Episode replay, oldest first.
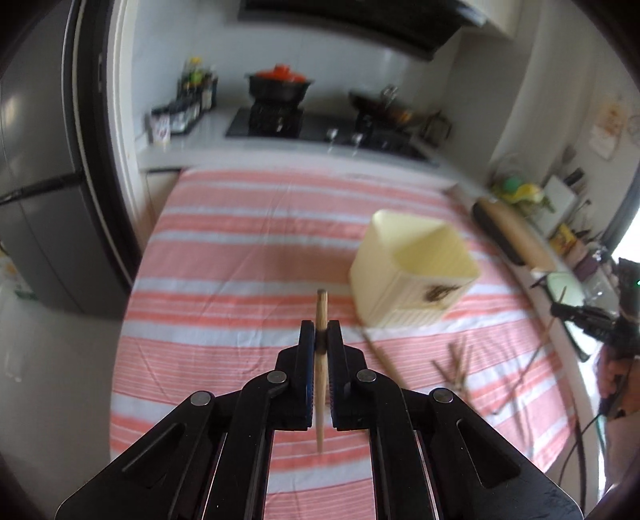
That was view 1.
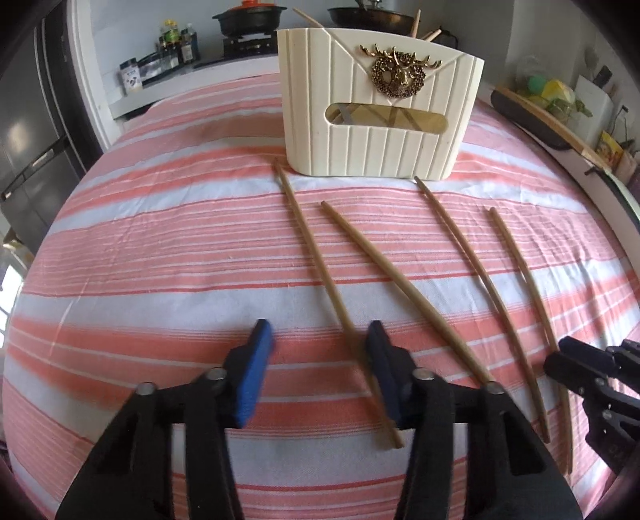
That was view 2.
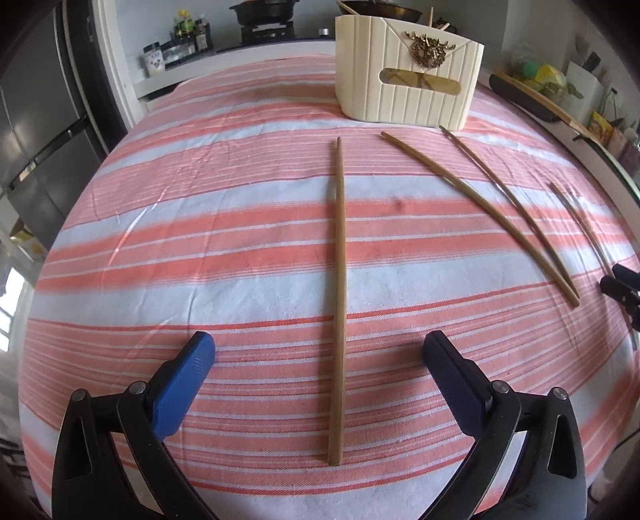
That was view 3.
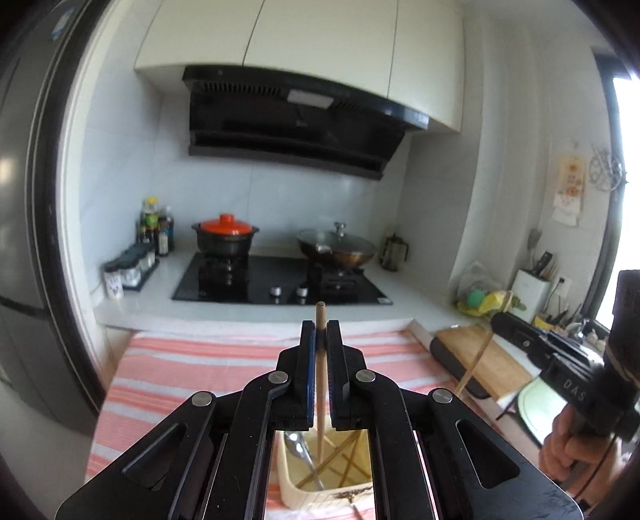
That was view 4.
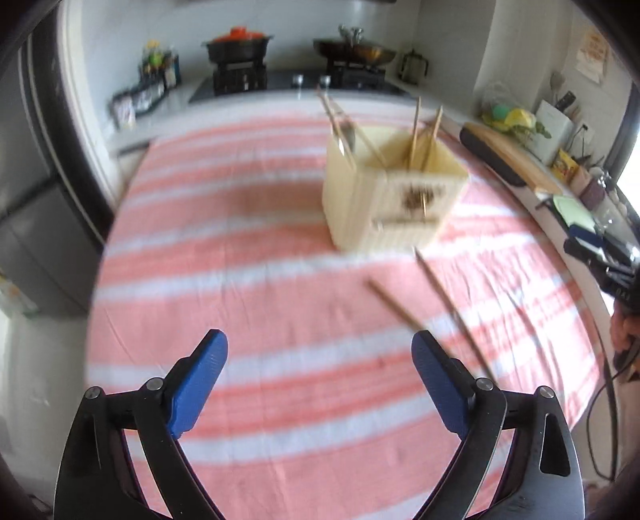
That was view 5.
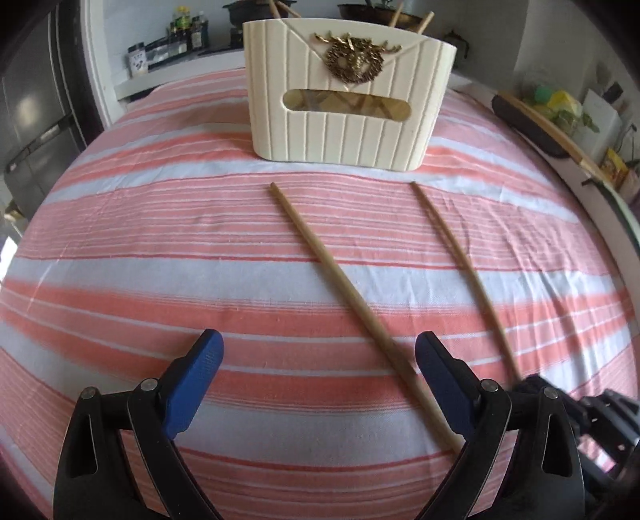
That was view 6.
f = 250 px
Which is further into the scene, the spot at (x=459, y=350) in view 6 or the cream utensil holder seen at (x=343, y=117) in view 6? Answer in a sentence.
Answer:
It would be the cream utensil holder seen at (x=343, y=117) in view 6.
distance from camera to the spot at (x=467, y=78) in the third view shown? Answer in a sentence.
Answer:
The camera is 17.7 centimetres from the spot at (x=467, y=78) in the third view shown.
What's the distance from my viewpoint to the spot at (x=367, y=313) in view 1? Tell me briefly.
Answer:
35.0 centimetres, roughly.
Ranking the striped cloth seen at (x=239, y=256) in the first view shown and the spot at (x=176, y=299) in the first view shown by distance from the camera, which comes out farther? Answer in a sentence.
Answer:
The striped cloth seen at (x=239, y=256) in the first view shown, it's more distant.
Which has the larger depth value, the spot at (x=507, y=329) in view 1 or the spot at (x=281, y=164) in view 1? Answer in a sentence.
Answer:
I'd go with the spot at (x=281, y=164) in view 1.
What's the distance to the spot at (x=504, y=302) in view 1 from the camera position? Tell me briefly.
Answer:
Roughly 46.0 centimetres from the viewpoint.
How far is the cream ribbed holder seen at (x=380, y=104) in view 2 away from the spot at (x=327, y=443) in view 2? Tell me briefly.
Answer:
Roughly 20.8 centimetres.
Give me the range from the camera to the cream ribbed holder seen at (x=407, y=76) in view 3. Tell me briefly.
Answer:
About 18.9 centimetres.
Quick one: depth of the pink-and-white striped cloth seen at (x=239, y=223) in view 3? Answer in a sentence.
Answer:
The depth is 15.2 centimetres.
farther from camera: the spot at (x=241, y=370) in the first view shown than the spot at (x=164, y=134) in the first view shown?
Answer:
No
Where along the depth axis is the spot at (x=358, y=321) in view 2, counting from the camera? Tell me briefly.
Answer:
Maybe 12.8 centimetres.
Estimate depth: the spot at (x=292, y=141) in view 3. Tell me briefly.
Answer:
Somewhere near 21.0 centimetres.
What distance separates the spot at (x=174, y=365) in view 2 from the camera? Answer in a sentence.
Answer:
That's 11.0 centimetres.
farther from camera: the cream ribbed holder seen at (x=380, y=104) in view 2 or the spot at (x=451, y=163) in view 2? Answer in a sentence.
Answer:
The spot at (x=451, y=163) in view 2 is farther.
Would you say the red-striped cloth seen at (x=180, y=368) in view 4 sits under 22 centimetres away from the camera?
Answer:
No
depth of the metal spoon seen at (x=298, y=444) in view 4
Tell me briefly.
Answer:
29.9 centimetres.
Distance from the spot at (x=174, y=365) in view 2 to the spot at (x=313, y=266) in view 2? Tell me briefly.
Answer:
roughly 10.0 centimetres
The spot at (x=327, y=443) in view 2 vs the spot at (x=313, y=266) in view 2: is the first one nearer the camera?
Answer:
Yes
